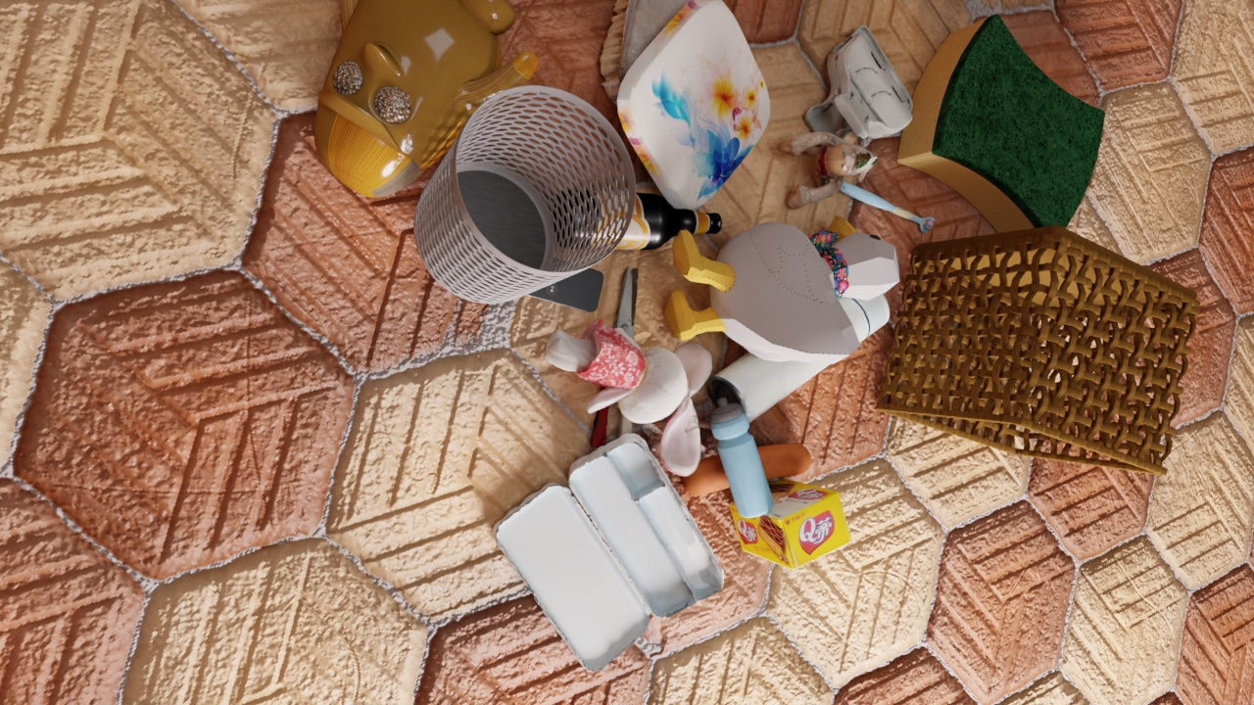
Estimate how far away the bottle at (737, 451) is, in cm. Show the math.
Edge pixels: (722, 398), (759, 517)
Actual span ~ 13.2 cm
Apparent span = sqrt((759 - 722)**2 + (517 - 398)**2) = 125 px
Focal length ~ 900 px
Depth = focal length * actual span / apparent span = 900 * 13.2 / 125 = 95.0 cm
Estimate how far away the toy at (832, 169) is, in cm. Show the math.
Edge pixels: (781, 149), (869, 149)
Actual span ~ 10.0 cm
Apparent span = 869 - 781 = 88 px
Depth = focal length * actual span / apparent span = 900 * 10.0 / 88 = 102.3 cm
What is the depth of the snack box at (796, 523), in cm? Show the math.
Edge pixels: (734, 523), (847, 523)
Actual span ~ 12.5 cm
Apparent span = 847 - 734 = 113 px
Depth = focal length * actual span / apparent span = 900 * 12.5 / 113 = 99.6 cm
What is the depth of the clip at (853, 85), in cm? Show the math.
Edge pixels: (864, 25), (864, 145)
Actual span ~ 14.1 cm
Apparent span = 145 - 25 = 120 px
Depth = focal length * actual span / apparent span = 900 * 14.1 / 120 = 105.8 cm
